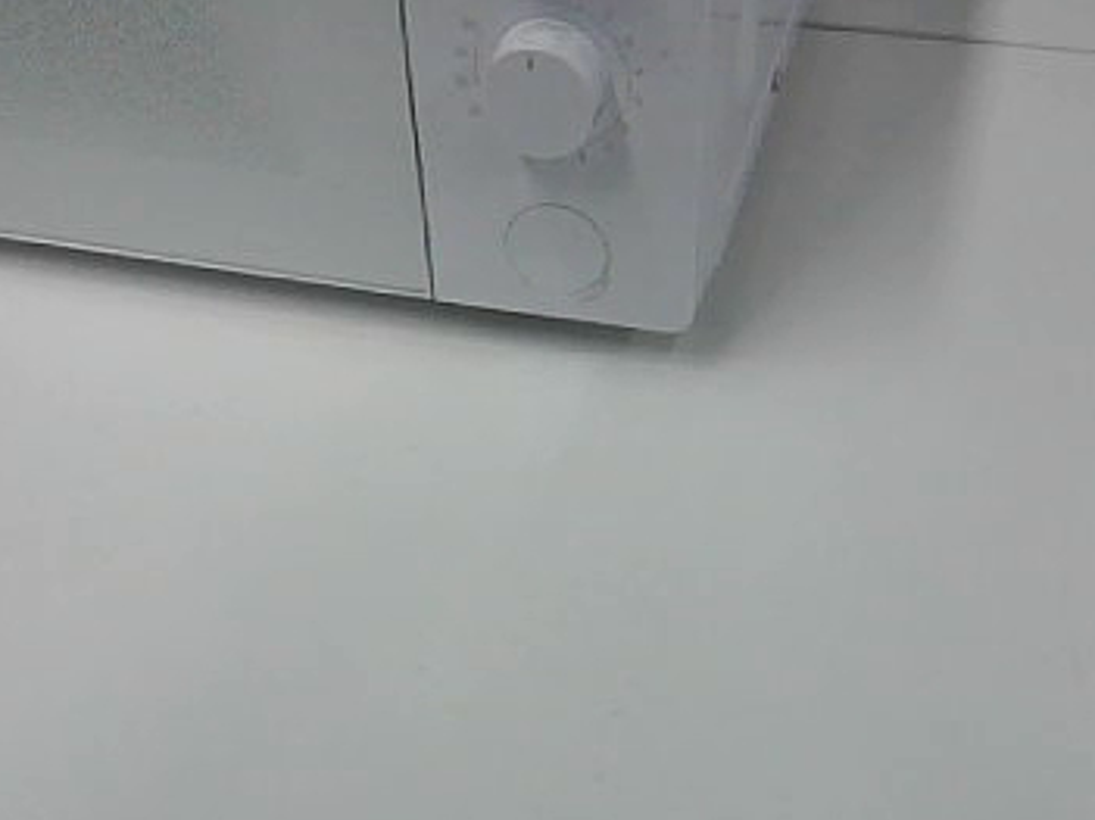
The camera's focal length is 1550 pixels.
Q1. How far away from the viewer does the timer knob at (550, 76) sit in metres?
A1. roughly 0.453 m

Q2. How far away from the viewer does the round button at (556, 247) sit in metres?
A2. roughly 0.518 m

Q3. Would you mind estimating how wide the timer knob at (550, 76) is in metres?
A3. roughly 0.038 m

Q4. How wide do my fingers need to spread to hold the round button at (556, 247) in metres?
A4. roughly 0.035 m

